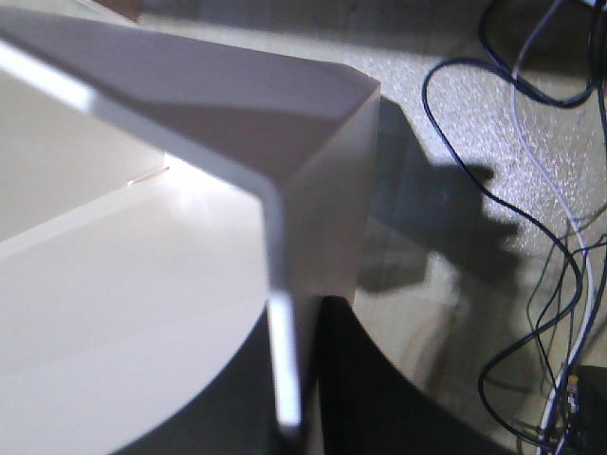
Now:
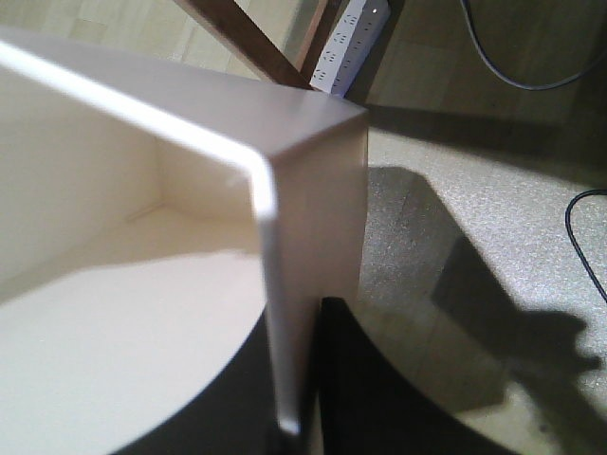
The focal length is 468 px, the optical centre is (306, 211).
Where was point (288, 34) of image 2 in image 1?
out of view
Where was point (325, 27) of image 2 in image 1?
out of view
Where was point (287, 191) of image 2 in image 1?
moved
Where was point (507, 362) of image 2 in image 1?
[385, 254]
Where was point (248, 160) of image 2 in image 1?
moved
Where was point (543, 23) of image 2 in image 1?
out of view
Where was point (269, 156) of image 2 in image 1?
moved
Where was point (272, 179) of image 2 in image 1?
moved
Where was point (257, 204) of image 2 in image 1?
moved
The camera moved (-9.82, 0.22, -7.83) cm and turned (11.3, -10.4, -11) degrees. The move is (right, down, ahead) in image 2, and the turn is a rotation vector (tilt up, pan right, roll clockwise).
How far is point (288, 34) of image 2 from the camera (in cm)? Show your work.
Match in image 1: out of view, so can't triangulate
Depth by eye: about 104.0 cm
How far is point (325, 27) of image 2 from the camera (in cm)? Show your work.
Match in image 1: out of view, so can't triangulate
Depth by eye: about 85.7 cm
